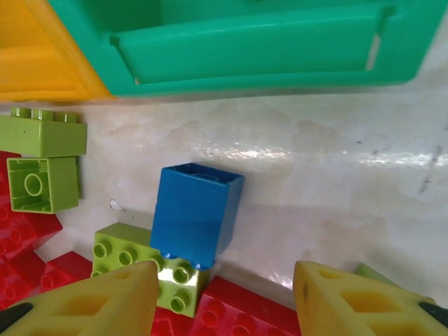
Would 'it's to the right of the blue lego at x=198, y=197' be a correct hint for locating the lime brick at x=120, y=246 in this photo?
no

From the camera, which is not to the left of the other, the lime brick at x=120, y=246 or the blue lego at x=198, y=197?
the blue lego

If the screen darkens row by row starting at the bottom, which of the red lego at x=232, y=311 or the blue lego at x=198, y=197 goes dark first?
the red lego

